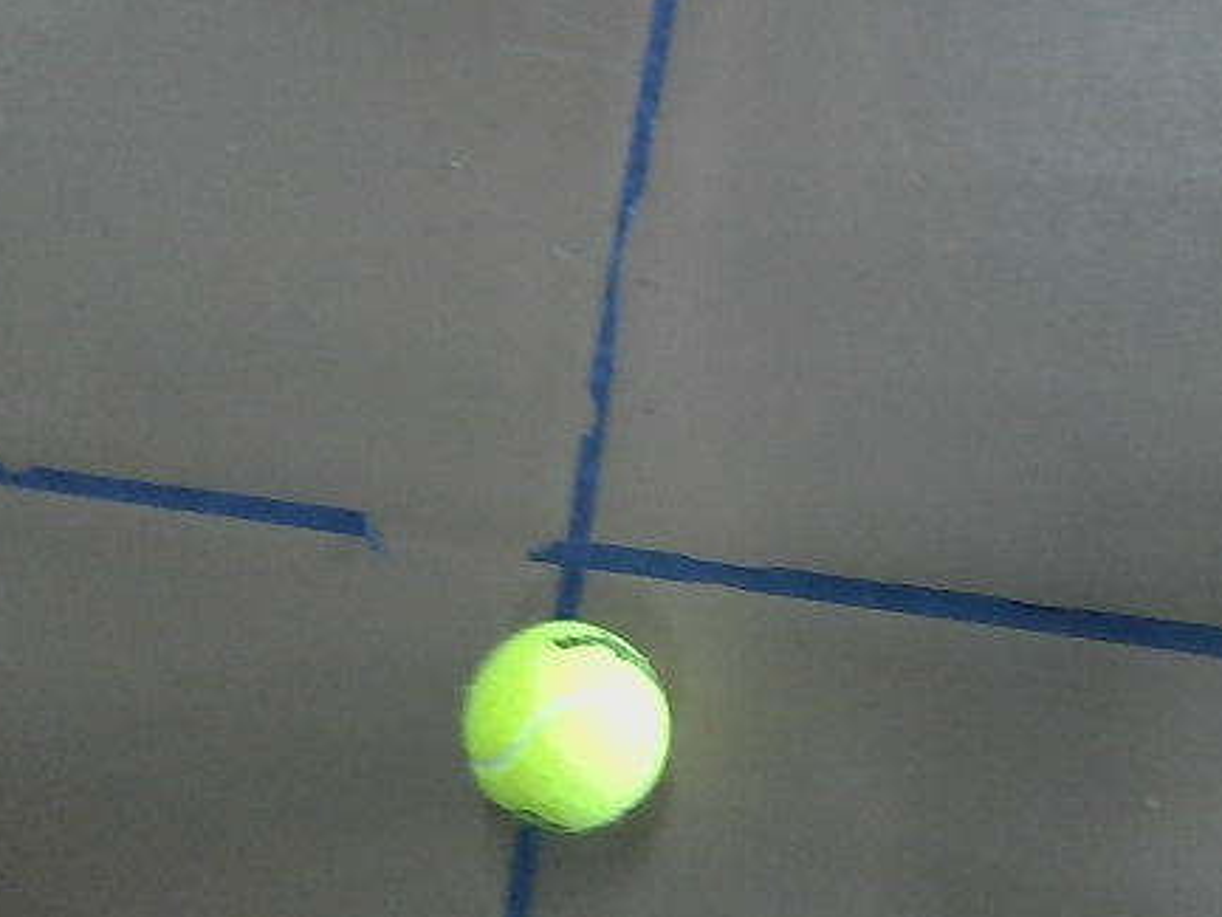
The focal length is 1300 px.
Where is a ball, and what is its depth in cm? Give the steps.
Location: (568, 723)
Opposite edges: (567, 622), (567, 830)
Size in the image = 830 − 622 = 208 px
Physical size ≈ 6.6 cm
Distance from the camera = focal length × physical size / size in the image = 1300 × 6.6 / 208 = 41.2 cm
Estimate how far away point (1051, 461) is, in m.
0.460
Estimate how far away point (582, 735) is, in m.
0.416
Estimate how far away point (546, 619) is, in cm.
49.3
